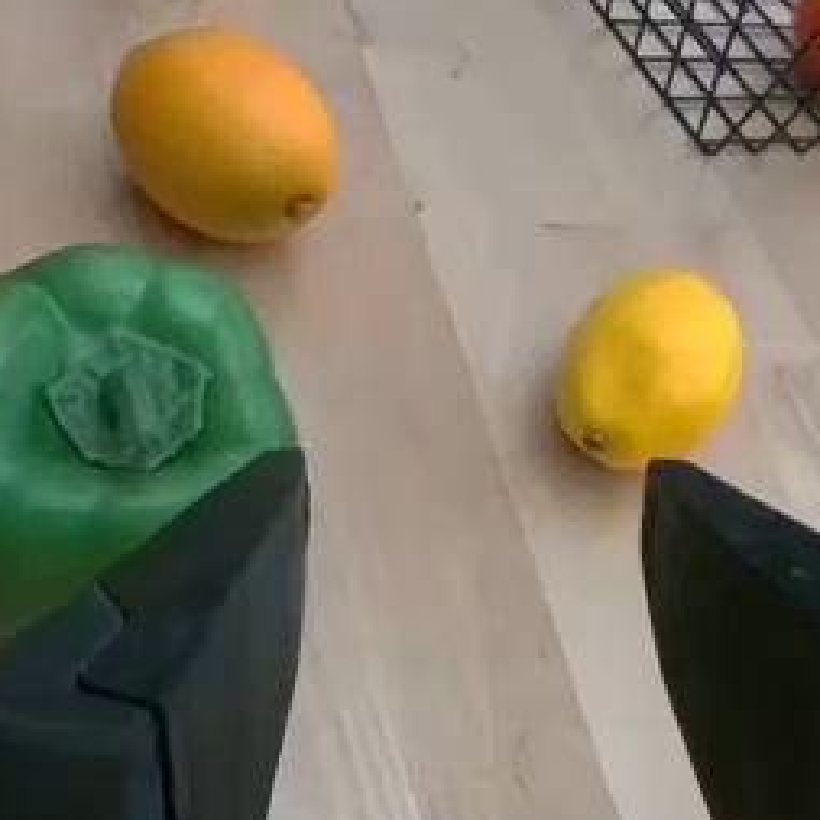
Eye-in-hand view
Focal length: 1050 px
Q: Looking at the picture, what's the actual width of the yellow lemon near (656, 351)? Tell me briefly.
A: Something like 6.1 centimeters.
